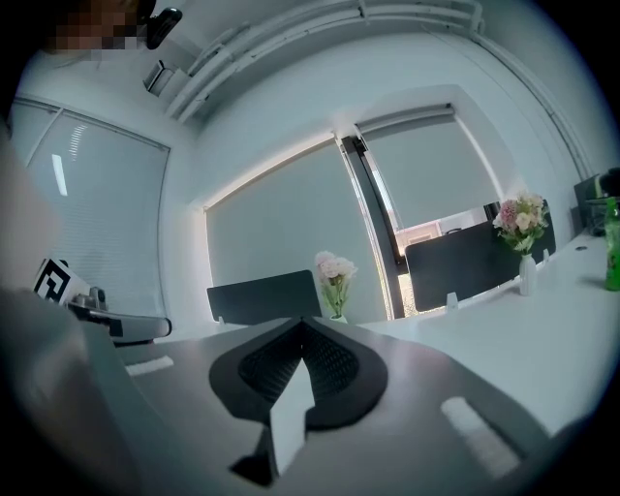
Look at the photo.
Operator: Camera distance of pixel (281, 161) (inches)? Format: JSON
Robot: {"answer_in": 33.6}
Operator: I want to know how far pixel (193, 166) is from the camera. Measure in inches. Format: JSON
Robot: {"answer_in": 43.6}
Operator: Pixel (312, 112) from pixel (212, 156), distance (inches)? Format: JSON
Robot: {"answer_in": 34.7}
